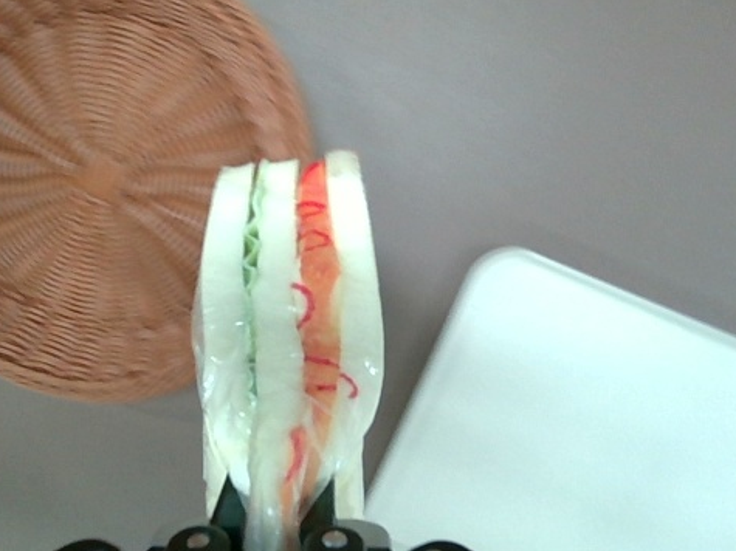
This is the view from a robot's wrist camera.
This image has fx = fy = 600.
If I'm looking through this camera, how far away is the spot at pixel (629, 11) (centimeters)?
approximately 41.2 cm
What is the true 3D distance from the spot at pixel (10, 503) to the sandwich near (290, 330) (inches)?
approximately 17.5 in
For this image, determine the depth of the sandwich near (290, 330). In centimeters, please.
approximately 14.9 cm
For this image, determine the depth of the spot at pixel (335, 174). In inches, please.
approximately 7.2 in
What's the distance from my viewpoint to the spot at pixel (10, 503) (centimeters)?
approximately 45.7 cm
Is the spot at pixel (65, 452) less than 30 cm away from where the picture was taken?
no
